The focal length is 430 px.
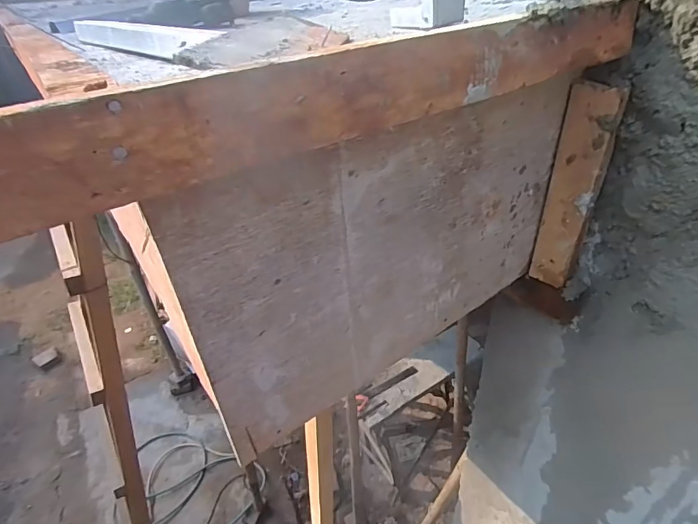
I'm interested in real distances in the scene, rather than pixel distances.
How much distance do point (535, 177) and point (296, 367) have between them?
1.345 ft

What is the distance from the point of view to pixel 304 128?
0.296 metres

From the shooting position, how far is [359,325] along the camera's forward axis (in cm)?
49.1

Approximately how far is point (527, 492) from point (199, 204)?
3.473 feet

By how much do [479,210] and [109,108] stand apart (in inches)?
16.88

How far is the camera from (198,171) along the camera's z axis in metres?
0.267

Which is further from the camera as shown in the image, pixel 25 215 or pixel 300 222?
pixel 300 222

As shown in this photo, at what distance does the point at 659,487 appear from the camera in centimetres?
71.6

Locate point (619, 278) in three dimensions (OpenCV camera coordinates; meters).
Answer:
(0.394, 0.024, 0.631)

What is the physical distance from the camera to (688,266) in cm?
54.5

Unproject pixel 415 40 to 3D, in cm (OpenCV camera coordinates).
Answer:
(5.0, -16.7, 32.8)

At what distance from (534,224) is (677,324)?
228 millimetres

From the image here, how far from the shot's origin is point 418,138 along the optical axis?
1.394 feet

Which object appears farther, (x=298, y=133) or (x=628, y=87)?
(x=628, y=87)

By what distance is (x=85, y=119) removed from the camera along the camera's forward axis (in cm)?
22.3

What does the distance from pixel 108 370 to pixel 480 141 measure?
1382 millimetres

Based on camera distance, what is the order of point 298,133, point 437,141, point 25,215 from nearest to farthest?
point 25,215 < point 298,133 < point 437,141

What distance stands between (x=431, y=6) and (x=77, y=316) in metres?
1.604

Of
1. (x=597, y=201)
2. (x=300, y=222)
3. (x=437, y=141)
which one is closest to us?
(x=300, y=222)

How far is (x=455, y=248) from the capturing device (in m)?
0.544

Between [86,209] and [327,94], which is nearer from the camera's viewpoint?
[86,209]

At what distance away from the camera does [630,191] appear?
0.568 m

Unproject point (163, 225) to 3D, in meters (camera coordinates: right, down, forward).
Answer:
(-0.131, -0.026, 0.306)
